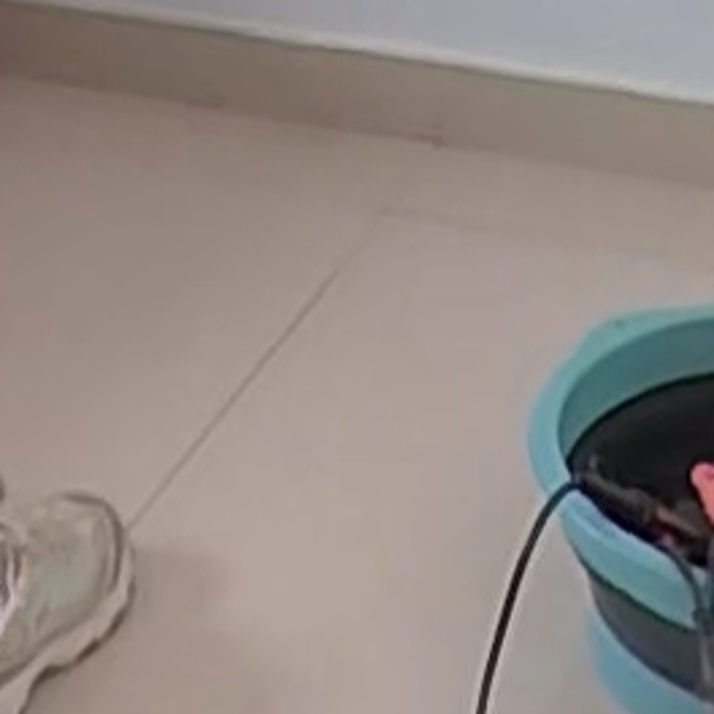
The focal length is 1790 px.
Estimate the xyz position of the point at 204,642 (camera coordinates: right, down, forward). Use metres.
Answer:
(-0.104, 0.195, 1.227)

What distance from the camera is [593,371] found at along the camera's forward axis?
1.255 metres

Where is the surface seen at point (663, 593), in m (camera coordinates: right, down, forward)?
(0.182, 0.140, 1.053)

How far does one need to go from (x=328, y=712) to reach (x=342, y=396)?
65.4 centimetres

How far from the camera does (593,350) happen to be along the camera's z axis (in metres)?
1.256

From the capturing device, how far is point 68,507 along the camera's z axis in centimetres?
128.4

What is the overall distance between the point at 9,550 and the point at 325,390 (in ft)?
2.170

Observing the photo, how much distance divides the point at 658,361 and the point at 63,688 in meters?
0.469

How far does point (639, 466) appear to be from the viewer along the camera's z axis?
1282 mm

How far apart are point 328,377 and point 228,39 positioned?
365 millimetres

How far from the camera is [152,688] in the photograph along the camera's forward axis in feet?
3.895

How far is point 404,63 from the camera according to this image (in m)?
1.824

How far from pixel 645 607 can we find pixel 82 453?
0.931 meters

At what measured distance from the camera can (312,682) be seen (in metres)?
1.170

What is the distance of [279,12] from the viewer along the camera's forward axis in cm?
182.9

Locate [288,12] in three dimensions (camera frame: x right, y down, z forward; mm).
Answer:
(-69, -349, 1822)

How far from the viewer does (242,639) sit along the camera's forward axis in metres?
1.224
